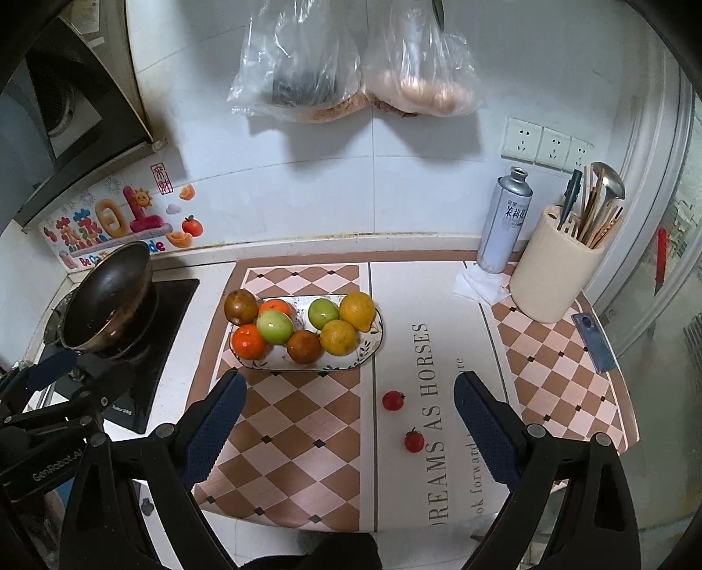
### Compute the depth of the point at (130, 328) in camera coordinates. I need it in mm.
410 millimetres

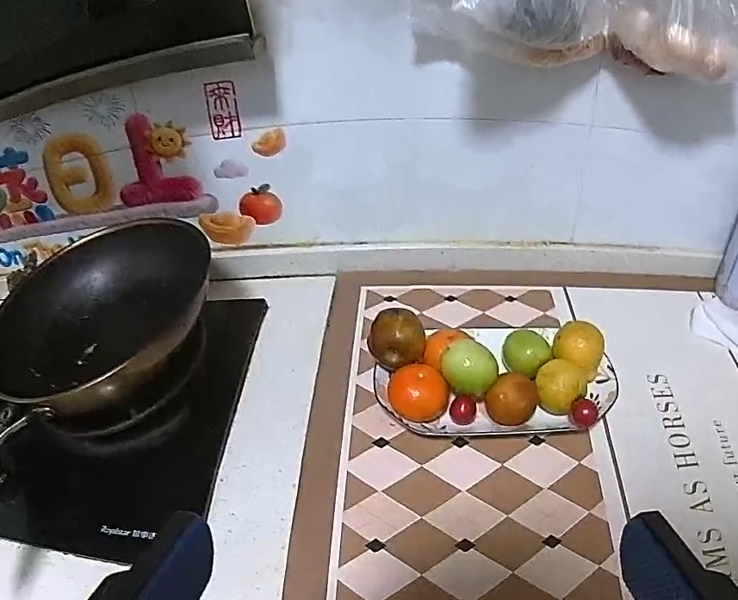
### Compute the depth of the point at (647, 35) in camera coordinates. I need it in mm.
462 millimetres

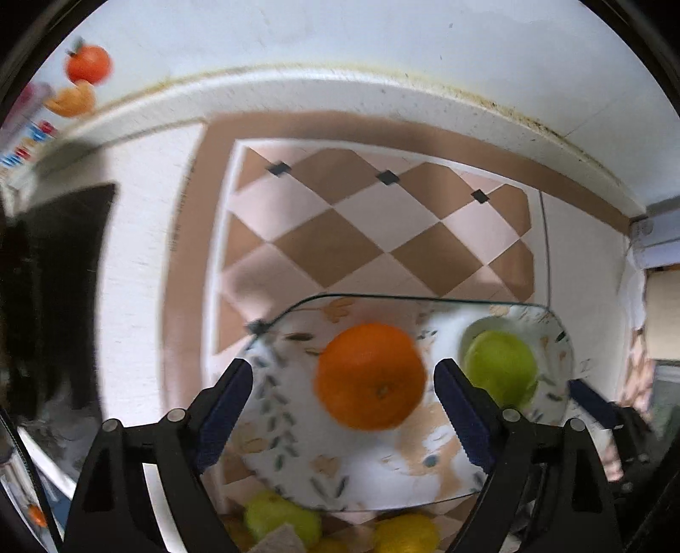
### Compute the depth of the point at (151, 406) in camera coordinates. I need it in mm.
157 millimetres

